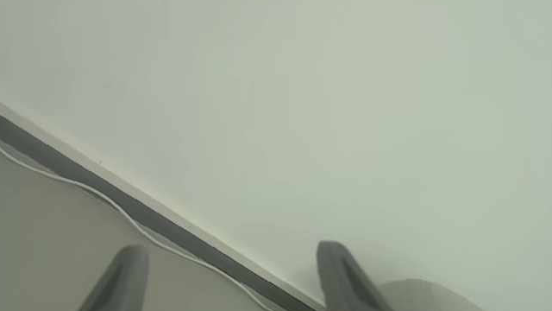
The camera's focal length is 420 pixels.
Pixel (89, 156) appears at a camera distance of 30 in.
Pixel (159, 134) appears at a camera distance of 29 in.
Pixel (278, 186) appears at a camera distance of 32 in.
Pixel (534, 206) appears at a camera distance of 32 in.
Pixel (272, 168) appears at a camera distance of 31 in.
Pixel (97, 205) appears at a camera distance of 31 in.
